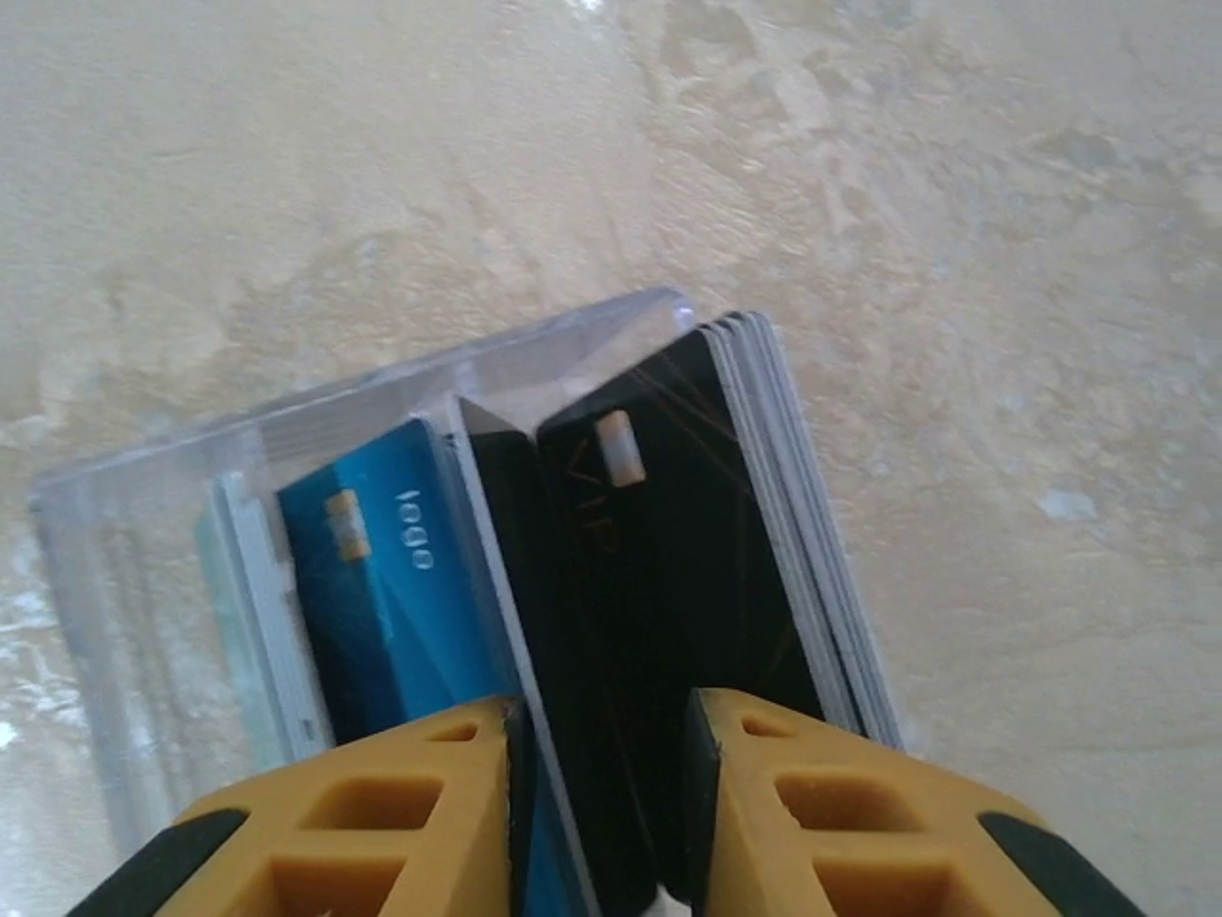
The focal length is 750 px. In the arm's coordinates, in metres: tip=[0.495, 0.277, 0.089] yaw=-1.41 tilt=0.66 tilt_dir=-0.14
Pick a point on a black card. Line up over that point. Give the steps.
Black card: at (676, 577)
Going straight down, the gripper lands at: (594, 709)
Gap right in the picture ~ 0.009 m
Gap up in the picture ~ 0.019 m
Picture right, in the arm's axes = (cos(yaw), sin(yaw)) = (cos(-1.41), sin(-1.41)) = (0.160, -0.987)
Picture up, in the arm's axes = (-sin(yaw), cos(yaw)) = (0.987, 0.160)
Move = gap right * picture right + gap up * picture up = 0.009 * (0.160, -0.987) + 0.019 * (0.987, 0.160) = (0.020, -0.006) m
New position = tip + move = (0.495, 0.277) + (0.020, -0.006) = (0.515, 0.271) m
Distance to move = sqrt(0.020**2 + (-0.006)**2) = 0.021 m
Lined up already (within 0.02 m)? 0.021 >= 0.02, so no
